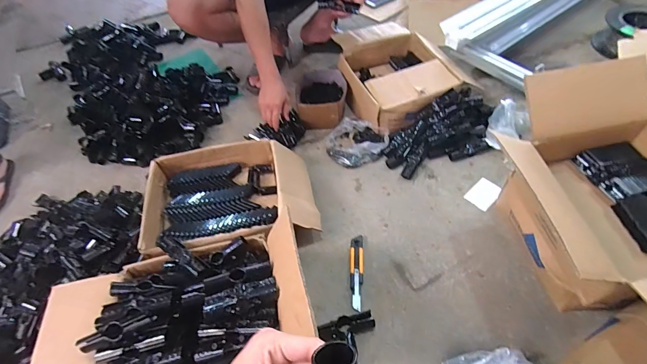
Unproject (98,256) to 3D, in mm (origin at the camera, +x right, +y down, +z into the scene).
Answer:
(-534, 179, 839)

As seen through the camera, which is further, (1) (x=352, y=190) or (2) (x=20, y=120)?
(2) (x=20, y=120)

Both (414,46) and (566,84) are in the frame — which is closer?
(566,84)

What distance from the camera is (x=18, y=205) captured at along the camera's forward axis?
1063mm

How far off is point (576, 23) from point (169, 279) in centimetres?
166.3

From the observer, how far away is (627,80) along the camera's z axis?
2.230ft

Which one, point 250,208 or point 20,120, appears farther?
point 20,120

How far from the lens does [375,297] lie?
0.802m

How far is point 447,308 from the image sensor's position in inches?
30.54

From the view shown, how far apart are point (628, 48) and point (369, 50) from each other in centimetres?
82.1

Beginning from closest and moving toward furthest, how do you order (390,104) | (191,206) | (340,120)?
1. (191,206)
2. (390,104)
3. (340,120)

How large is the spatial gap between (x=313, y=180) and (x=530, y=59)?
97.4cm

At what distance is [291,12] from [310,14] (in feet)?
0.417

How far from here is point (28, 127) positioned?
1.242 meters

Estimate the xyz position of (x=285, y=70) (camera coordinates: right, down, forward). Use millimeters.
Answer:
(-143, -426, 1350)

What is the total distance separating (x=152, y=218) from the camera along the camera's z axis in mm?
868

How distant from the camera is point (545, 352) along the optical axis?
0.706 metres

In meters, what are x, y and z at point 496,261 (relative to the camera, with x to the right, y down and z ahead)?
(0.422, 0.194, 0.837)

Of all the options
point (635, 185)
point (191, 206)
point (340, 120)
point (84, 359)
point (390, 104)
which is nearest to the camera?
point (84, 359)

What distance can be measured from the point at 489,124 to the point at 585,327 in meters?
0.557

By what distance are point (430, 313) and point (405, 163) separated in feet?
1.410

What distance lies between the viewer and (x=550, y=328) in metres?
0.733

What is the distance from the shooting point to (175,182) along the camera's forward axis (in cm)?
96.9
